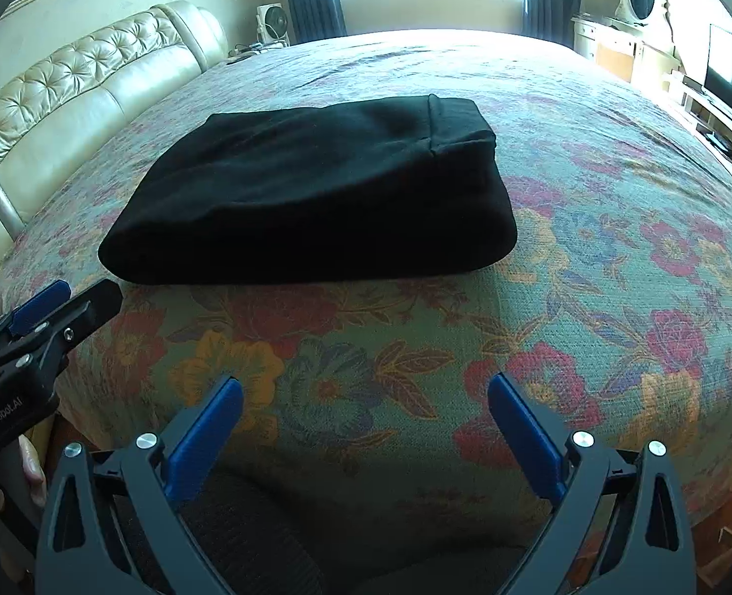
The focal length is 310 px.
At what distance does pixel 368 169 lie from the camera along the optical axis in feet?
0.508

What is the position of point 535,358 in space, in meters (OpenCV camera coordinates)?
(0.085, 0.031, 0.134)

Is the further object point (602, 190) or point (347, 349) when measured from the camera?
point (602, 190)

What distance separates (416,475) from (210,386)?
0.120m

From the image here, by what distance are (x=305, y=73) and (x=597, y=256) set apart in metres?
0.695

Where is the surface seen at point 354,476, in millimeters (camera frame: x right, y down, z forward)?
(-6, 83, 125)

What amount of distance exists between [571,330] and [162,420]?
246 mm

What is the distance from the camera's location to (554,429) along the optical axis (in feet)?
0.233

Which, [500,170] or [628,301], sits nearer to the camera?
[628,301]

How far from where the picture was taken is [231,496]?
0.398ft

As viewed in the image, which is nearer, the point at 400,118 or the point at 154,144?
the point at 400,118

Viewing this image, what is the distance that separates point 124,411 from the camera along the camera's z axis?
0.151 m

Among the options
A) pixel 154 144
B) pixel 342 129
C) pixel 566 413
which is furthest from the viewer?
pixel 154 144

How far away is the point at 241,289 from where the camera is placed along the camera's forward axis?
19.0cm

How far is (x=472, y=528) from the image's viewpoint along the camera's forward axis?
0.105 meters

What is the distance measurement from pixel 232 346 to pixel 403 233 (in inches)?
4.62

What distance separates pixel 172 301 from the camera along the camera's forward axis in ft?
0.625

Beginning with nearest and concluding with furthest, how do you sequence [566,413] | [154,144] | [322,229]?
[566,413] → [322,229] → [154,144]

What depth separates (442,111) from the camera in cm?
18.6

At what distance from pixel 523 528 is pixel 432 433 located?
0.070m

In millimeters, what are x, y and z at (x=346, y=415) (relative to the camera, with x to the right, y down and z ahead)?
(-9, 56, 136)

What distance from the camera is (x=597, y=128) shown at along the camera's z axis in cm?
27.9

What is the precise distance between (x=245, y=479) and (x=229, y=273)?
0.126 meters
